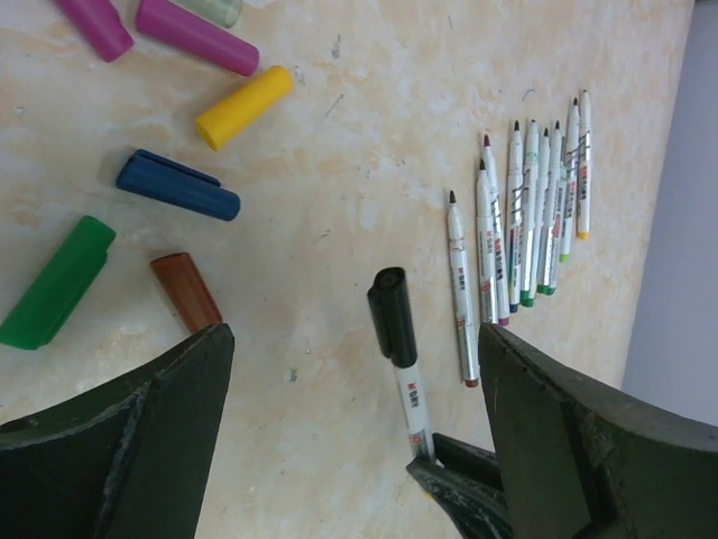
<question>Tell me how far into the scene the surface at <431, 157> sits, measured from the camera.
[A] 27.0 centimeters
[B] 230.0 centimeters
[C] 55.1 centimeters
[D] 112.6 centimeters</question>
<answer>A</answer>
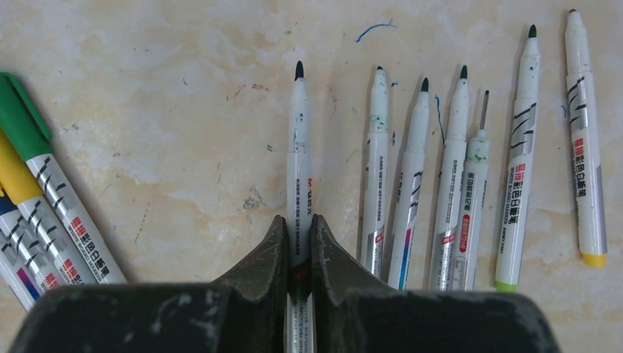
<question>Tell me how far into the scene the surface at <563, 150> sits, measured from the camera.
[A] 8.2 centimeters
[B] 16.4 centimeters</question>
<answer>B</answer>
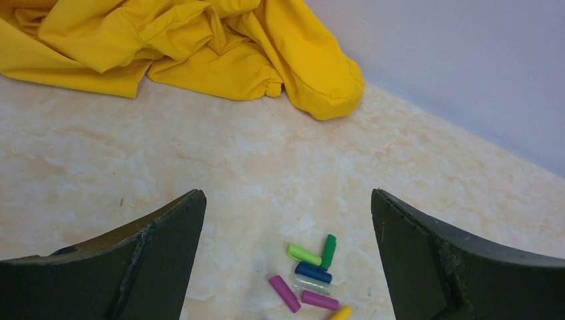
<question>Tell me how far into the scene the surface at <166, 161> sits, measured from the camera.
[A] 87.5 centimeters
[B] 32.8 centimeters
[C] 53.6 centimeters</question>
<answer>B</answer>
